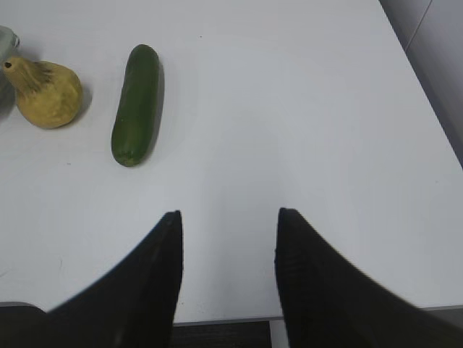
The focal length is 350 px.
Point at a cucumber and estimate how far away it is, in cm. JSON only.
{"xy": [134, 130], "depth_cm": 37.8}
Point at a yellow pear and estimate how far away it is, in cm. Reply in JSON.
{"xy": [48, 87], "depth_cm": 38.5}
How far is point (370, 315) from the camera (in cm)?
6.4
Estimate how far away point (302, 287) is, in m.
0.088
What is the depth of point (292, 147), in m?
0.420
